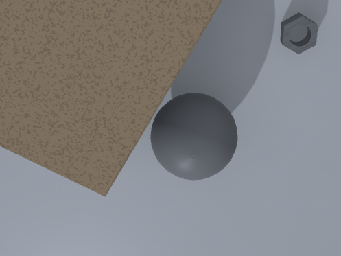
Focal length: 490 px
Prompt: depth of the ball at [194, 136]
Spell it out.
Response: Twenty-two centimetres

Prompt: Of the surface at [197, 89] and the surface at [158, 7], which has the smaller depth?
Response: The surface at [158, 7]

Prompt: Determine the distance from the surface at [30, 121] to the ball at [194, 136]. Spell it out.
Response: Seven centimetres

Prompt: Give me the range from the camera to the nut at [303, 43]. Spell it out.
Response: Twenty-three centimetres

Prompt: Is the surface at [214, 95] at less than 40 centimetres from the camera? Yes or no?
Response: Yes

Prompt: What is the true 3D distance from the nut at [303, 43] to the surface at [197, 89]? Spell it out.
Response: Six centimetres

Prompt: Report the depth value at the surface at [70, 56]. Spell it out.
Response: Eighteen centimetres

